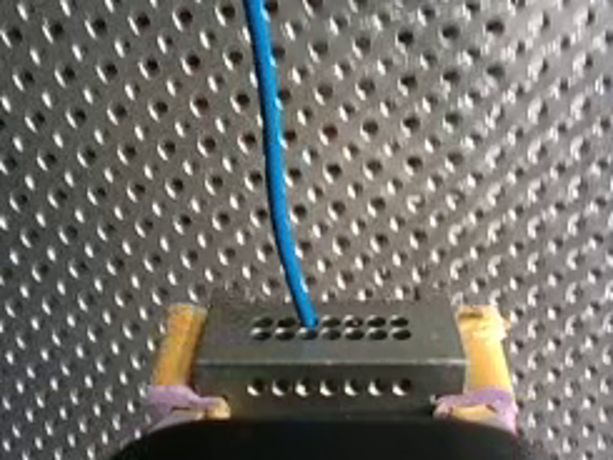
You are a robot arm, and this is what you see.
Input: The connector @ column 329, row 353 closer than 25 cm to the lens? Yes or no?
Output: yes
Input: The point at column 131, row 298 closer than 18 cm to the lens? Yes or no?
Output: no
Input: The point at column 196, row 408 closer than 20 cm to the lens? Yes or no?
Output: yes
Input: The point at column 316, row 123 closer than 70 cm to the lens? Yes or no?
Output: yes
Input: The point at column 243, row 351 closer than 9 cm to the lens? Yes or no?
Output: no
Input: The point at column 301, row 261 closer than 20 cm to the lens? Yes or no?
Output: no
